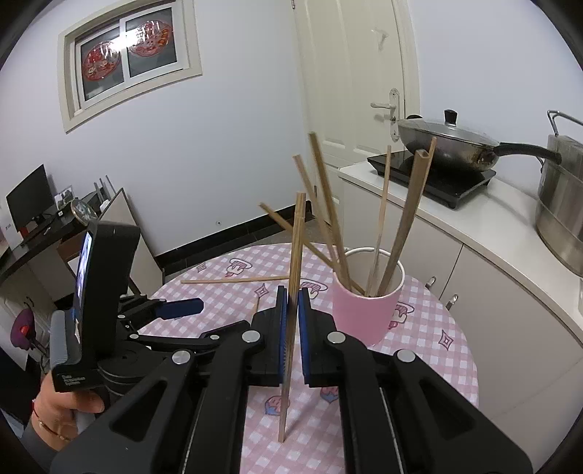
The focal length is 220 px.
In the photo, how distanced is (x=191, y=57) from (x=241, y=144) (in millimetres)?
704

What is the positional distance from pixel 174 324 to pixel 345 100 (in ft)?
3.983

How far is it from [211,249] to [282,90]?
1.259 m

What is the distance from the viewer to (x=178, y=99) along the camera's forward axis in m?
1.049

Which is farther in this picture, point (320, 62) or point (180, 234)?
point (180, 234)

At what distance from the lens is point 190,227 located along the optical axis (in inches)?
59.69

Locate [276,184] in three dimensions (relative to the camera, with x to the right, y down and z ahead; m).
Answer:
(-0.108, -0.402, 1.641)

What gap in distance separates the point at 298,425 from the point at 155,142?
1.489 metres

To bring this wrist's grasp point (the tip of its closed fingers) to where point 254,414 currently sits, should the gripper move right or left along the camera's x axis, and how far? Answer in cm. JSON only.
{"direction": "left", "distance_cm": 4.3}

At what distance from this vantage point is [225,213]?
62.38 inches

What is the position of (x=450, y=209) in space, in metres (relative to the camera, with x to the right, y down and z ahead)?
(0.318, -0.058, 0.370)

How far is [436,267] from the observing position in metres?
0.386

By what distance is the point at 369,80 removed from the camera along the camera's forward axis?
808 mm

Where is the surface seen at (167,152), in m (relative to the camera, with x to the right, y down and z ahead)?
(-0.773, -0.535, 1.189)

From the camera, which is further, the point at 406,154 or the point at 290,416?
the point at 406,154

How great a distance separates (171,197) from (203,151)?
37.4 cm

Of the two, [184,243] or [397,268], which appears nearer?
[397,268]

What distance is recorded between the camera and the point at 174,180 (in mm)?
1296

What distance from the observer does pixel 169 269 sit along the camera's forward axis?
1503 millimetres

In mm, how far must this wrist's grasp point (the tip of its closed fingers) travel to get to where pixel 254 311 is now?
212

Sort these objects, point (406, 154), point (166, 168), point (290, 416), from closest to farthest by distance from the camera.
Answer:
1. point (290, 416)
2. point (406, 154)
3. point (166, 168)

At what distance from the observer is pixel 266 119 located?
135.0 cm

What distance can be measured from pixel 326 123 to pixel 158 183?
1130mm

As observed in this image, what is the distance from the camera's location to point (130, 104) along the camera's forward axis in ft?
3.023

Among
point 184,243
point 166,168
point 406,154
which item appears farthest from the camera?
point 184,243

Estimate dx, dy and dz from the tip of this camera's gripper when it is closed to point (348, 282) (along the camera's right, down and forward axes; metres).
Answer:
(0.055, 0.006, 0.086)

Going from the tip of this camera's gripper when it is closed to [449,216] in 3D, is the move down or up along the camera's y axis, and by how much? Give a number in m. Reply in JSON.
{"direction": "up", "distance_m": 0.080}
